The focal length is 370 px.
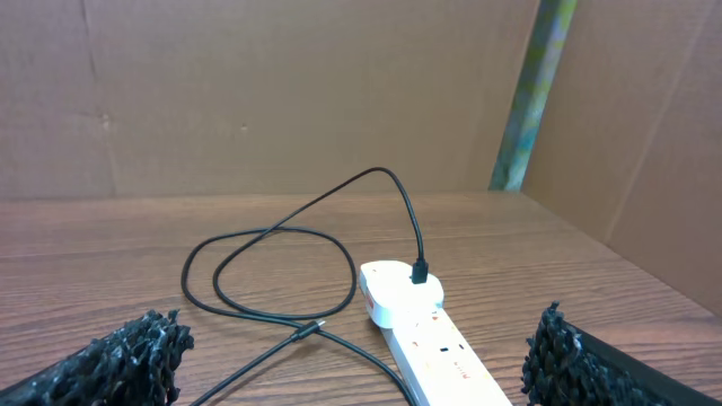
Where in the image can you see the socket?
[445,361]

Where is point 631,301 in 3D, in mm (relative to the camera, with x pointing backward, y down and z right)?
(-429, 119, 324)

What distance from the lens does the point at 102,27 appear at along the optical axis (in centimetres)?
47.2

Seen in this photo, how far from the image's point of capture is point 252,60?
0.53m

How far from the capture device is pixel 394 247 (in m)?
0.49

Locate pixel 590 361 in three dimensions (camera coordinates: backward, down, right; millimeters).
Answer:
(-73, 32, 47)

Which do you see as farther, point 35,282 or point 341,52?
point 341,52

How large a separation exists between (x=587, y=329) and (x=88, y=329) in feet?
1.58

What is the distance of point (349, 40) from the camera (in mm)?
549

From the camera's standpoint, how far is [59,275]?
15.14 inches

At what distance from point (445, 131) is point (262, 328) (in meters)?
0.46

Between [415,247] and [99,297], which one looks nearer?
[99,297]

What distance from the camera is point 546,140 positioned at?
66.1 centimetres

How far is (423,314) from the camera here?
32.6 cm

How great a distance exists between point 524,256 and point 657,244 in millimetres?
171

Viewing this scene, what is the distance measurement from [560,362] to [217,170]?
0.57 metres

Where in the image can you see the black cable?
[271,276]

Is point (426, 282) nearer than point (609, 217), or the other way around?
point (426, 282)

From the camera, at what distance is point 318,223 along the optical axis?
0.54 meters
